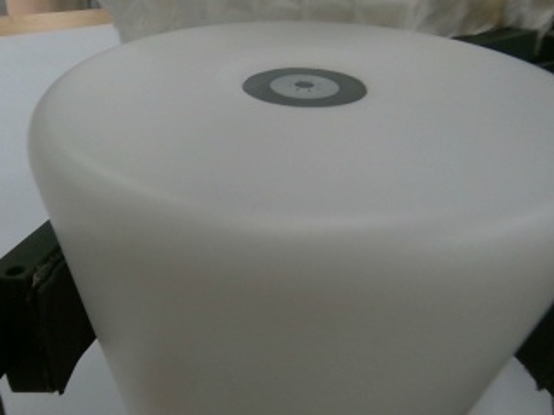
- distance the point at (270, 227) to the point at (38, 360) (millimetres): 55
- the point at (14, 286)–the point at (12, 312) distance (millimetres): 5
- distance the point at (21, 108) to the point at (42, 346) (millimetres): 264
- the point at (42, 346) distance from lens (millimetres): 66
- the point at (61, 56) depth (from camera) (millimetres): 338
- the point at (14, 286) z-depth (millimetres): 62
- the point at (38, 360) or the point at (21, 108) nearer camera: point at (38, 360)
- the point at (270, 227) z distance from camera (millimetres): 49
